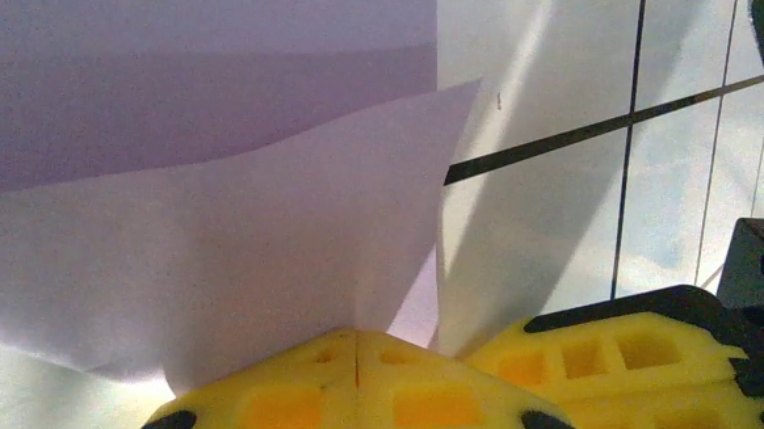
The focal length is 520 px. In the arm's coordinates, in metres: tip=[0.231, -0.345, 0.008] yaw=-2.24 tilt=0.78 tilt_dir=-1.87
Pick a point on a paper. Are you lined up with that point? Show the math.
Paper: at (187, 243)
Spot straight below the gripper: (343, 352)
Error right in the picture ≈ -0.028 m
Error up in the picture ≈ 0.027 m
Picture right, in the arm's axes = (cos(yaw), sin(yaw)) = (cos(-2.24), sin(-2.24)) = (-0.620, -0.784)
Picture up, in the arm's axes = (-sin(yaw), cos(yaw)) = (0.784, -0.620)
Move = error right * picture right + error up * picture up = -0.028 * (-0.620, -0.784) + 0.027 * (0.784, -0.620) = (0.039, 0.005) m
New position = tip + move = (0.231, -0.345) + (0.039, 0.005) = (0.270, -0.340) m
Length of the move = sqrt(0.039^2 + 0.005^2) = 0.039 m
Lined up (within 0.02 m)? 0.039 >= 0.02, so no
